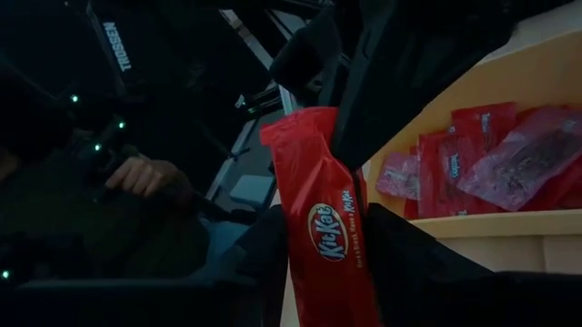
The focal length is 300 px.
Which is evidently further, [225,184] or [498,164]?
[225,184]

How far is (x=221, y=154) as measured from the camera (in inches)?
109.03

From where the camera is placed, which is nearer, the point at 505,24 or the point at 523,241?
the point at 505,24

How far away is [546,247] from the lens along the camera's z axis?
218 millimetres

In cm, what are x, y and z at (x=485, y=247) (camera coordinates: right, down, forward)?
(15.9, 6.8, 24.3)

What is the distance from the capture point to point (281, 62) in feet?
0.628

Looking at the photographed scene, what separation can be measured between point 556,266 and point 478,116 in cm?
14.1

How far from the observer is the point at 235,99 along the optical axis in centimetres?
74.1

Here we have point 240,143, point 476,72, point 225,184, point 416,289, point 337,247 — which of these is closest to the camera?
point 416,289

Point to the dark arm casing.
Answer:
(110, 47)

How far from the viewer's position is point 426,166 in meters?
0.290

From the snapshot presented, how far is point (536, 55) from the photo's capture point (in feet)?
0.788

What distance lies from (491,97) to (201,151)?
255.3 centimetres

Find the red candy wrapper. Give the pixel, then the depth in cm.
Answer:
(325, 238), 9.4 cm

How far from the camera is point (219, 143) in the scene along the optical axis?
2.775 meters

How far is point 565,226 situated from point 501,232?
0.039m

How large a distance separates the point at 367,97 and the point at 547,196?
19.8cm

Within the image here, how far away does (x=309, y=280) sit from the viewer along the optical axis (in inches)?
3.76

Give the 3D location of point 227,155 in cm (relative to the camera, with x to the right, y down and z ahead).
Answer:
(-63.2, -10.0, 281.6)
